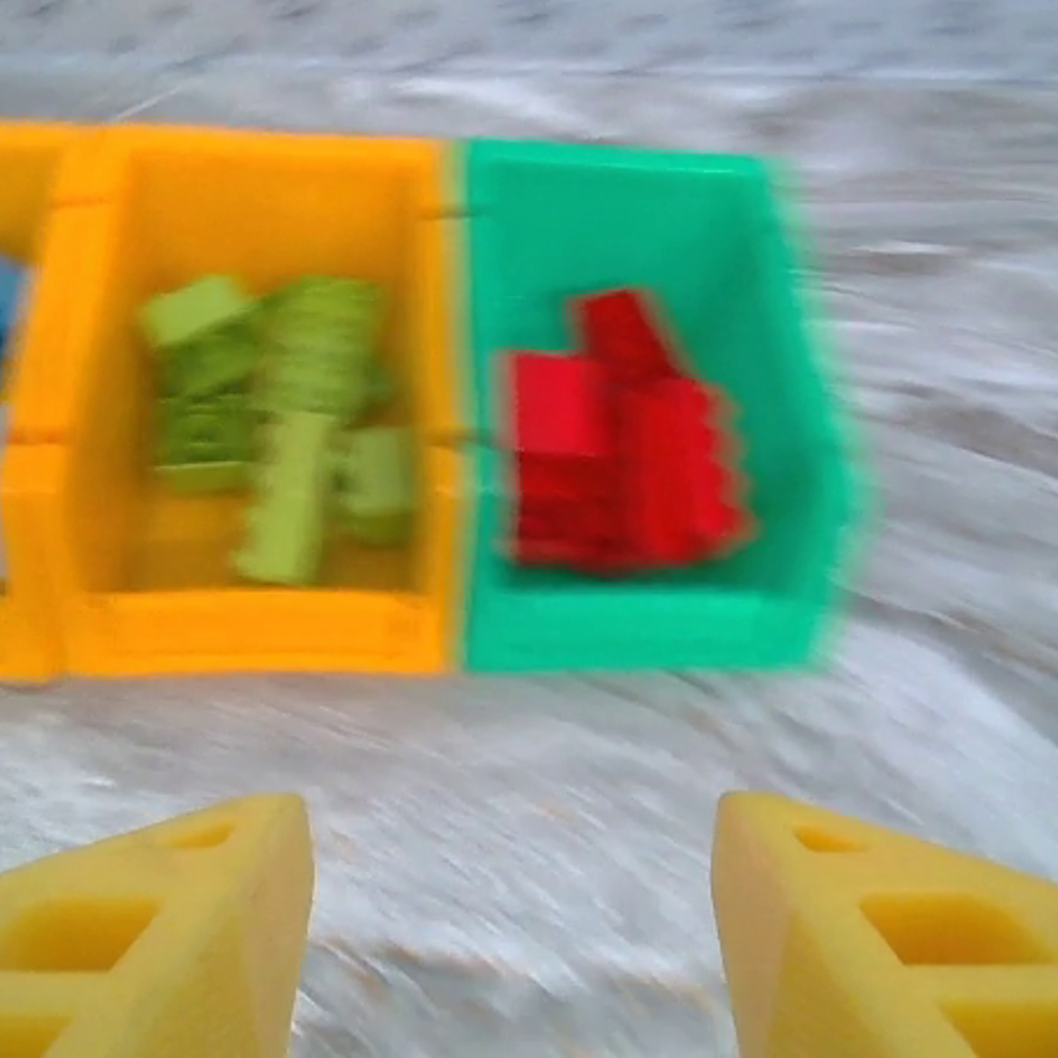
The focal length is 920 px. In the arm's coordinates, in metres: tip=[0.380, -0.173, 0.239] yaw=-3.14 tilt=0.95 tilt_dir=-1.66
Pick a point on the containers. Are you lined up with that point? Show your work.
Containers: at (243, 630)
Going straight down, the gripper lands at: (427, 946)
Gap right in the picture ~ -0.061 m
Gap up in the picture ~ 0.085 m
Picture right, in the arm's axes = (cos(yaw), sin(yaw)) = (cos(-3.14), sin(-3.14)) = (-1.000, -0.002)
Picture up, in the arm's axes = (-sin(yaw), cos(yaw)) = (0.002, -1.000)
Move = gap right * picture right + gap up * picture up = -0.061 * (-1.000, -0.002) + 0.085 * (0.002, -1.000) = (0.061, -0.085) m
Goal = tip + move = (0.380, -0.173) + (0.061, -0.085) = (0.441, -0.258) m
Length of the move = sqrt(0.061**2 + (-0.085)**2) = 0.105 m
Lined up (within 0.02 m)? 0.105 >= 0.02, so no
